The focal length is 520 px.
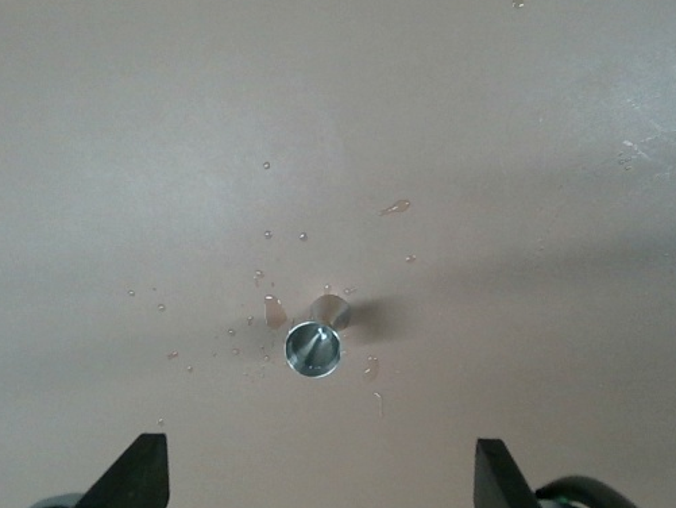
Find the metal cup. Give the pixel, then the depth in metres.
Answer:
[315,346], 0.438 metres

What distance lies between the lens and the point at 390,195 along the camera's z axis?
1.718 ft

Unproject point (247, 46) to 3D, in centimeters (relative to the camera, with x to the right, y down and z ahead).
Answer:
(-8.8, -20.2, 51.7)

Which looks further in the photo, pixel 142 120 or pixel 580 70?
pixel 142 120

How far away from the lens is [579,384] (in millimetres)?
532

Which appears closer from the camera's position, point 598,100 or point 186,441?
point 598,100

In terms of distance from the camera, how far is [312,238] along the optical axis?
1.765ft

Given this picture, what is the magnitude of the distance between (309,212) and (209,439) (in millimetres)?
279

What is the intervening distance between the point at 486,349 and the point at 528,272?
90 millimetres

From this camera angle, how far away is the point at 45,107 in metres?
0.546

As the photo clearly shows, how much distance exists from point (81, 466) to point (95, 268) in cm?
23.7

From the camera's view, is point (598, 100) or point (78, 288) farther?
point (78, 288)

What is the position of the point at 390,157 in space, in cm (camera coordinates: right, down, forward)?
(5.2, -9.5, 51.8)

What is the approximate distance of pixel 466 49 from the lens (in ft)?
1.631

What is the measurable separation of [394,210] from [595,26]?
0.830 ft

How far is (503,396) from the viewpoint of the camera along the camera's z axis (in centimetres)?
54.2

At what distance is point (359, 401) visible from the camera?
0.559 m

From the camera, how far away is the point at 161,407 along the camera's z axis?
58.3cm
